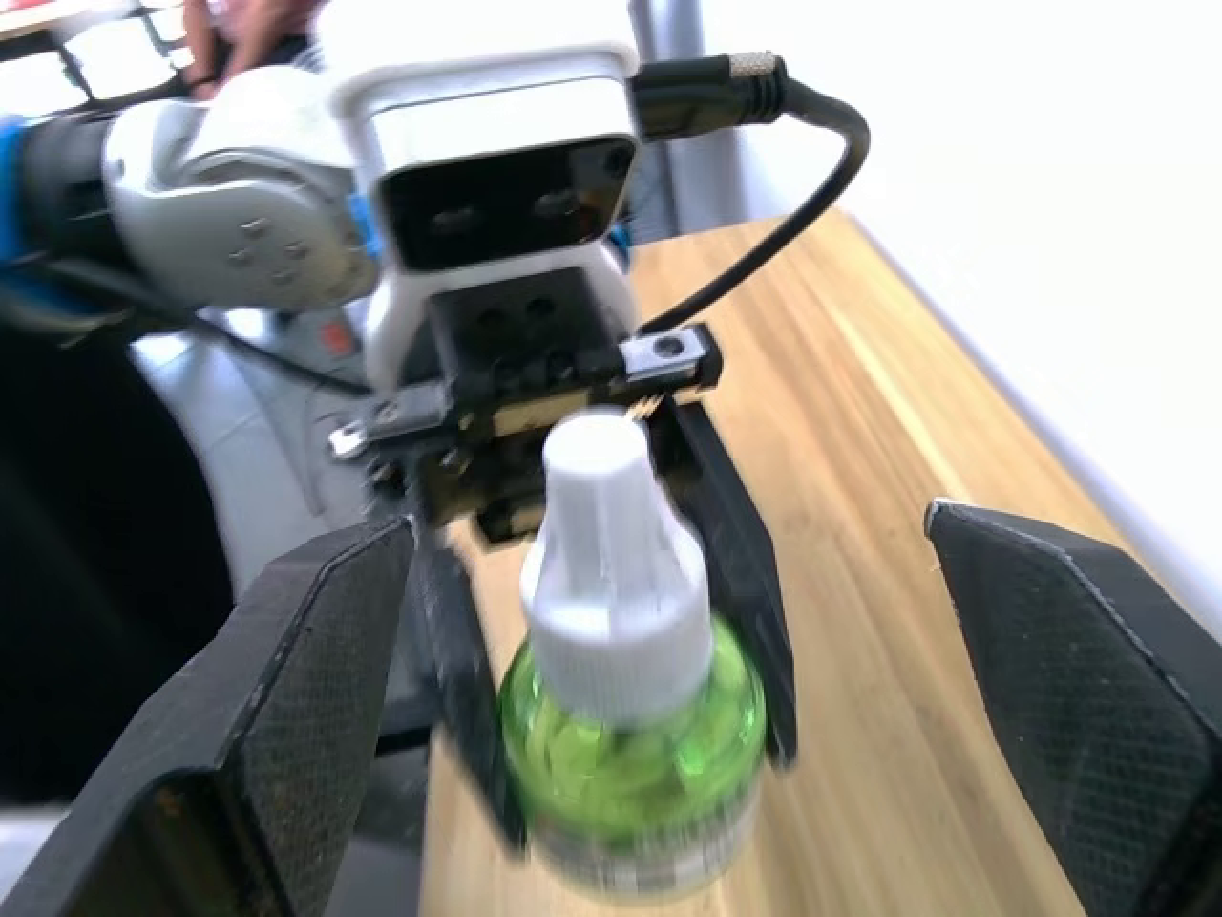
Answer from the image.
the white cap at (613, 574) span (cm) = 5
